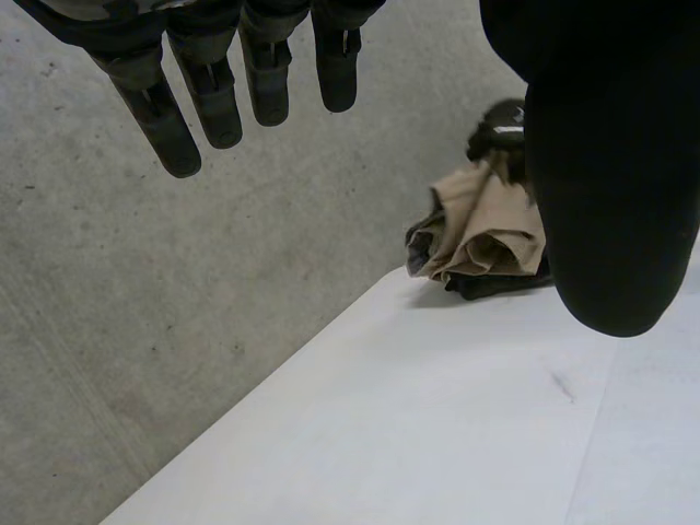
Question: Give the depth of the beige cloth seen at (481,230) relative to the camera. Tell me briefly.
Answer: Somewhere near 0.586 m.

Question: What's the z-distance of the spot at pixel (680,323) from the camera? Answer in a sentence.
Answer: That's 0.399 m.

Question: Which object, the spot at pixel (459,347) or the spot at pixel (276,481), has more distance to the camera? Answer in a sentence.
Answer: I think the spot at pixel (459,347).

Question: Please tell me the depth of the spot at pixel (606,468) as seen from the camera. Tell me briefly.
Answer: 0.301 m, roughly.

